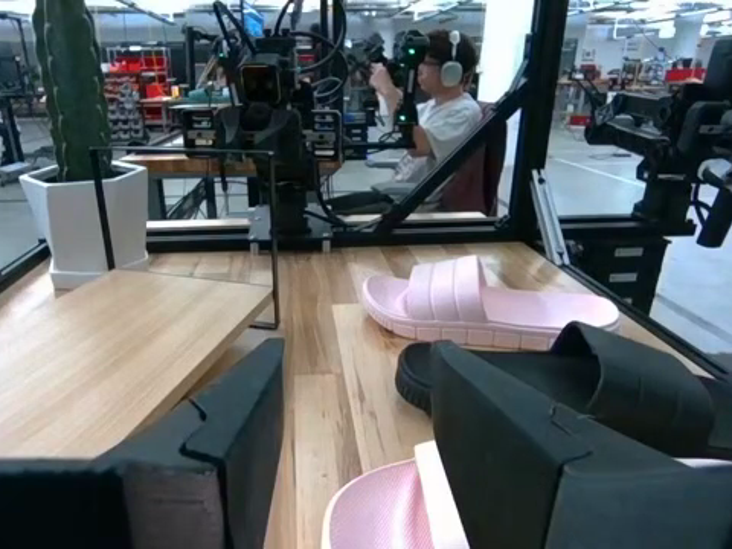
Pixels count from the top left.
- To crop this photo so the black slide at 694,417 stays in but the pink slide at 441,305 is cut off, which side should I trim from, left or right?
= left
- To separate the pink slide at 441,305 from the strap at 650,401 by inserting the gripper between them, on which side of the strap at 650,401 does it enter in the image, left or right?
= left
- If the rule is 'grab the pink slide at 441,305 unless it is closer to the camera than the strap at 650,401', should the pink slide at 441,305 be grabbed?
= yes
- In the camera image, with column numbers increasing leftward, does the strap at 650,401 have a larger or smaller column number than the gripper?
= smaller
